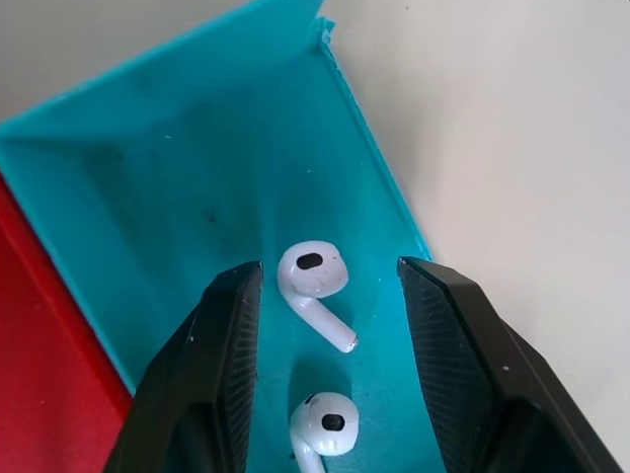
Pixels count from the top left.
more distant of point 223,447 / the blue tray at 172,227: The blue tray at 172,227
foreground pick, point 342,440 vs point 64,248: Point 64,248
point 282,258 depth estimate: 110 mm
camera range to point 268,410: 123 mm
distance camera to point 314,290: 103 mm
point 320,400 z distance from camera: 116 mm
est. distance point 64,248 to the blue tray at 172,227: 34 mm
